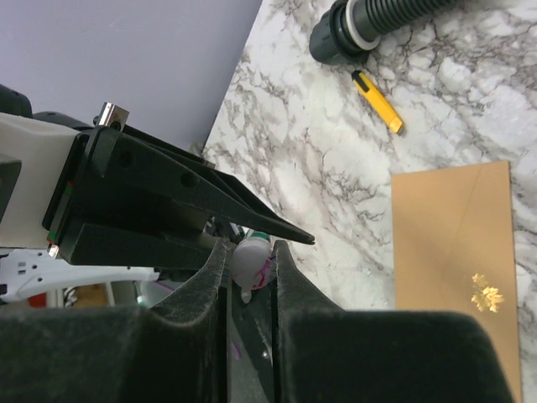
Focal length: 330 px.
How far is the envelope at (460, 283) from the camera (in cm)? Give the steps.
True span ≈ 11.0 cm
Endpoints: (396, 286), (515, 281)
Apparent span = √((515 − 396)² + (286 − 281)²) = 119 px
Distance from the camera = focal length × true span ÷ apparent span = 330 × 11.0 ÷ 119 = 30.5 cm
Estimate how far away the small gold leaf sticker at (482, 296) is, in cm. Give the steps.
True span ≈ 2.0 cm
Endpoints: (476, 303), (491, 287)
Apparent span = √((491 − 476)² + (303 − 287)²) = 22 px
Distance from the camera = focal length × true span ÷ apparent span = 330 × 2.0 ÷ 22 = 30.0 cm
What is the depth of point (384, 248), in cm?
36.9
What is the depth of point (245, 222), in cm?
18.9
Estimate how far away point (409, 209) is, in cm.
34.5
